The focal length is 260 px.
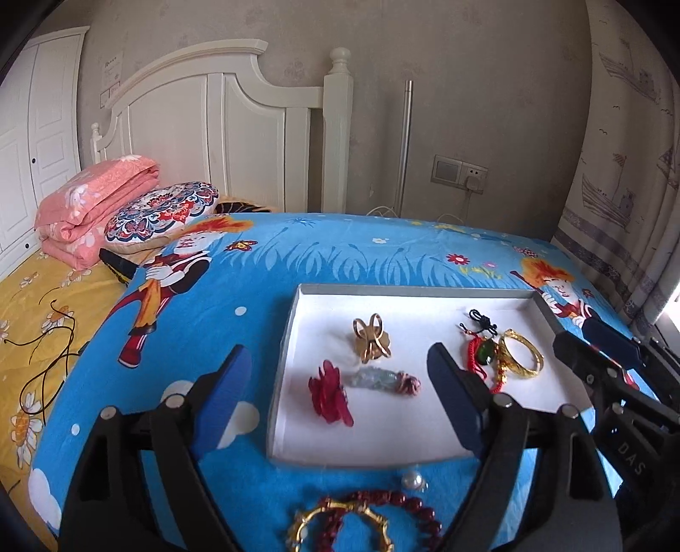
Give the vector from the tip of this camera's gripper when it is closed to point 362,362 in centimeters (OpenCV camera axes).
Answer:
(2.0, 3.6, 8.7)

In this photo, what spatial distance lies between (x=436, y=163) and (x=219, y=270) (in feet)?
2.273

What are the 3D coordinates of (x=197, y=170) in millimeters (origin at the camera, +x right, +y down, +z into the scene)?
(-557, -430, 858)

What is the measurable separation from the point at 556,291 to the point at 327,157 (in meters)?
0.679

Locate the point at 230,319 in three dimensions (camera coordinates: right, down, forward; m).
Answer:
(-0.113, 0.041, 0.255)

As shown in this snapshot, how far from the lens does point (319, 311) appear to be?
259 mm

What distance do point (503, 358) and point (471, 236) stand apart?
0.310 metres

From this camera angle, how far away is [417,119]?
0.652m

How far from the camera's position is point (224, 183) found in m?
0.866

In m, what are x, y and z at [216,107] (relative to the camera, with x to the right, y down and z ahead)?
(-0.432, -0.608, 0.705)

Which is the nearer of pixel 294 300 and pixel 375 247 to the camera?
pixel 294 300

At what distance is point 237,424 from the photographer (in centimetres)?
16.5

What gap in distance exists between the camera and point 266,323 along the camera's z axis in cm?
25.6

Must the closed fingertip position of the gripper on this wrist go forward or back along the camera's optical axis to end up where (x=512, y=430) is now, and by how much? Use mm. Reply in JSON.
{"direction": "back", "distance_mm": 78}

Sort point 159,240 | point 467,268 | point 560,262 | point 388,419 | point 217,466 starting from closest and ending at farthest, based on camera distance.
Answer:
1. point 217,466
2. point 388,419
3. point 467,268
4. point 560,262
5. point 159,240

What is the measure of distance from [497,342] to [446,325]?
6.2 centimetres

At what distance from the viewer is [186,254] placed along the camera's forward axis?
0.344 m

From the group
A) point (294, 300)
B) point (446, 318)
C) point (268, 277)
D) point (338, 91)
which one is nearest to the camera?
point (294, 300)

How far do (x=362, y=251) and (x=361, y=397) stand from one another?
236 millimetres

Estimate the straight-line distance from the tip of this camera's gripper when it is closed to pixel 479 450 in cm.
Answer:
8.5

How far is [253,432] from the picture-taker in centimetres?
16.2

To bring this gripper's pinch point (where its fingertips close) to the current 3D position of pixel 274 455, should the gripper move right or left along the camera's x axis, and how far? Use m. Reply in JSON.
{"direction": "left", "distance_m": 0.037}

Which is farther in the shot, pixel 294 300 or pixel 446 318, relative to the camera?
pixel 446 318

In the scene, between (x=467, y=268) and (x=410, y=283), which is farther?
(x=467, y=268)

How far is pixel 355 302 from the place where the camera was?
26.5cm

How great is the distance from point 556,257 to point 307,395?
585mm

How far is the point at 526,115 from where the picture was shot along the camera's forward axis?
0.532 meters
